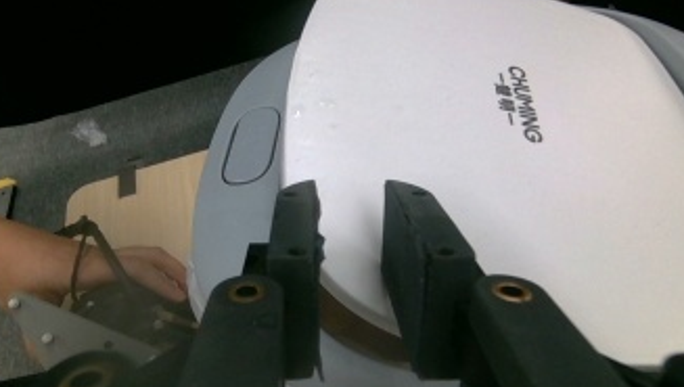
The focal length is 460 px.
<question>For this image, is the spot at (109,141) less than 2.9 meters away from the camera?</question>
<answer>Yep.</answer>
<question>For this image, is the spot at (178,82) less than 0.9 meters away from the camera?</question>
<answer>Nope.</answer>
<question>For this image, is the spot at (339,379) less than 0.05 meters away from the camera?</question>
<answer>Nope.</answer>
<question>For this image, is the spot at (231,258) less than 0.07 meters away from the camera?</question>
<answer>Nope.</answer>
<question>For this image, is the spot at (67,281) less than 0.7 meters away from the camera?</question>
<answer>Yep.</answer>
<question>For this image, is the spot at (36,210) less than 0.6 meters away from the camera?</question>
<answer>Nope.</answer>
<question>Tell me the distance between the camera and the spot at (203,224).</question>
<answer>0.163 meters.</answer>
